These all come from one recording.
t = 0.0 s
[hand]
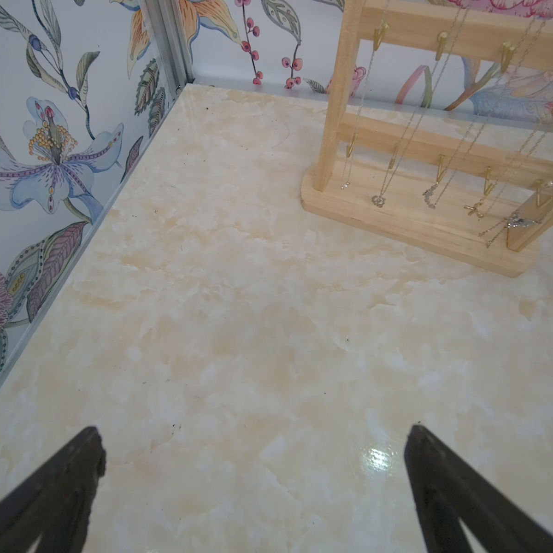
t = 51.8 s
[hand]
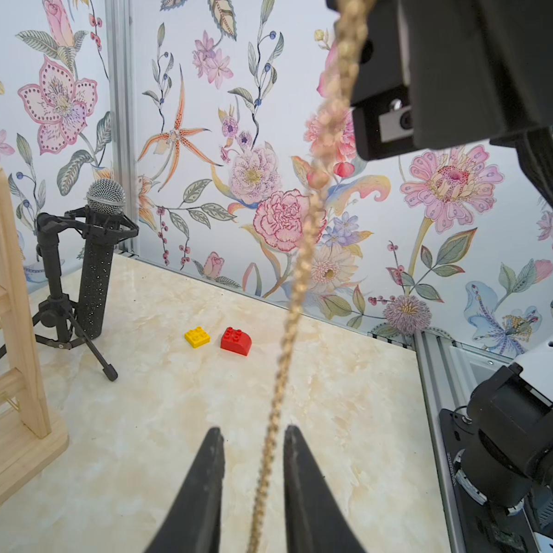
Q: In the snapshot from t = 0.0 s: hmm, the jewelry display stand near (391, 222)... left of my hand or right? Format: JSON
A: {"estimate": "right"}
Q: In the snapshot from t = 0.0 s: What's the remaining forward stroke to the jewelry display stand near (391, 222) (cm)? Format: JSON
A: {"estimate_cm": 27.3}
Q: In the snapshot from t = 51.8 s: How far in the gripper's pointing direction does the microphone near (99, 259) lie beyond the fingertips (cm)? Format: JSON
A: {"estimate_cm": 35.1}
